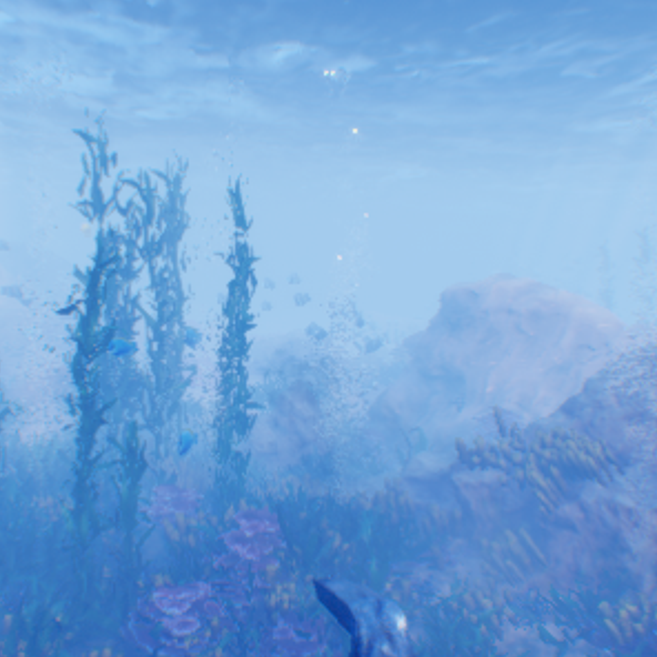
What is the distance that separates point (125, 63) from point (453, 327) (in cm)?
1474

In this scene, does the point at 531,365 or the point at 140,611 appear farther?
the point at 531,365

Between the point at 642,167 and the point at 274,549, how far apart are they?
142 feet

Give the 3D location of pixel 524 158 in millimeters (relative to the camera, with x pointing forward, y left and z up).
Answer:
(45128, -11526, 10190)

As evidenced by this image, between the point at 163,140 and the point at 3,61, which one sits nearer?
the point at 3,61

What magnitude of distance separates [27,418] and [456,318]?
14.1m

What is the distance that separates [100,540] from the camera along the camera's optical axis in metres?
13.3

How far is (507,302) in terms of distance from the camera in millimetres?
23083

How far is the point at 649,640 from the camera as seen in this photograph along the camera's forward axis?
33.0ft

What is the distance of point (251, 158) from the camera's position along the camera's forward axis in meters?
47.5

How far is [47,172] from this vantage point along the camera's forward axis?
5768 cm

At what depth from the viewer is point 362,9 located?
19651mm

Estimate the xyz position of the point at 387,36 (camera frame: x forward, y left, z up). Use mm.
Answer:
(21899, -1601, 8697)

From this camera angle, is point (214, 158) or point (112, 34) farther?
point (214, 158)

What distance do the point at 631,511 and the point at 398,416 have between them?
531 inches

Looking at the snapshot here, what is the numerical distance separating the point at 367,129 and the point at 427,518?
1032 inches

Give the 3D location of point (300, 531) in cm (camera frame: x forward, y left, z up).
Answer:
(1252, 56, -362)

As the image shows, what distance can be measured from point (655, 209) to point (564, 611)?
242 feet

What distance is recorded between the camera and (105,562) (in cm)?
1276

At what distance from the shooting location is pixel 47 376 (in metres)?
22.4

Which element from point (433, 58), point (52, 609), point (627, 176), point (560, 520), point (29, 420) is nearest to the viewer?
point (52, 609)

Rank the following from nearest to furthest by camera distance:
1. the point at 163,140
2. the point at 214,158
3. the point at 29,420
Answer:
the point at 29,420
the point at 163,140
the point at 214,158

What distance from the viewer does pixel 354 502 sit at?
604 inches
